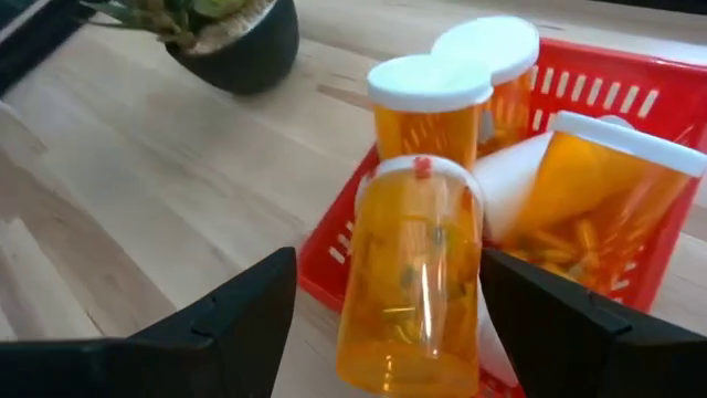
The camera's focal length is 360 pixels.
Can you tell me whether the dark pot seen at (225, 40) or the surface at (382, 67) is closer to the camera?
=> the surface at (382, 67)
quick q: the red basket seen at (603, 82) under 9 centimetres from the cam? Return a boolean.
=> false
Please report the distance between the lens and the surface at (404, 363). I need it in cm.
=> 8.4 centimetres
I want to know how far the surface at (394, 97) is from the camera. I need it in cm.
=> 12.0 centimetres
What's the depth of the surface at (529, 85) in this frame, in cm?
=> 15.6 centimetres
Now determine: the surface at (185, 127) or the surface at (431, 73), which is farther from the camera?
=> the surface at (185, 127)
